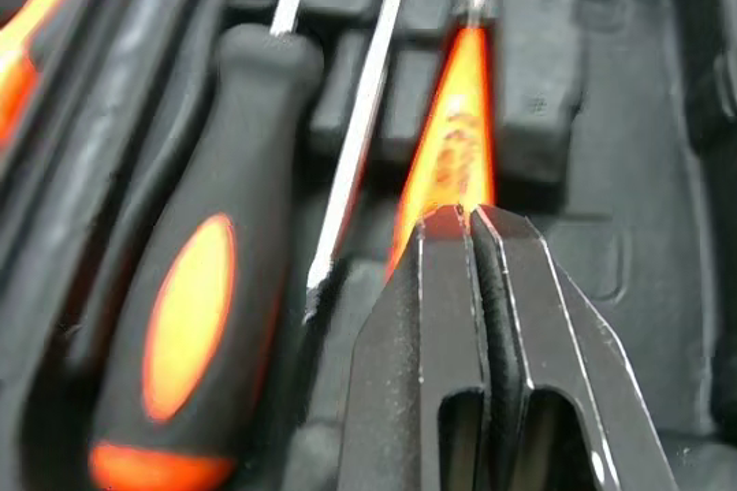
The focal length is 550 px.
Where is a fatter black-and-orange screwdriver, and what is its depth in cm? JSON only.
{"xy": [186, 363], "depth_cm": 8.8}
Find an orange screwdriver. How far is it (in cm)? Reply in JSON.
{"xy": [451, 171], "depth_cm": 10.8}
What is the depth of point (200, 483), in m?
0.090
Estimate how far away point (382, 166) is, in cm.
12.0
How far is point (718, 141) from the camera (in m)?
0.123
